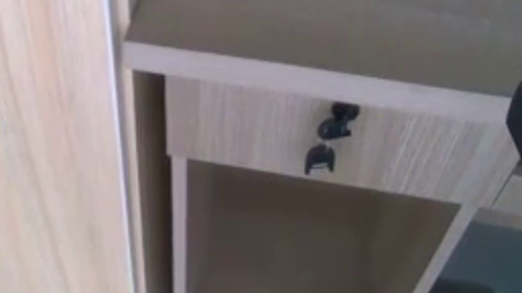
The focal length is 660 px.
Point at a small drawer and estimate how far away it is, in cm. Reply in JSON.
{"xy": [417, 155], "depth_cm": 56.1}
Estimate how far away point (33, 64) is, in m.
0.557
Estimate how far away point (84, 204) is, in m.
0.708
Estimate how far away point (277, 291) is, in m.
1.048
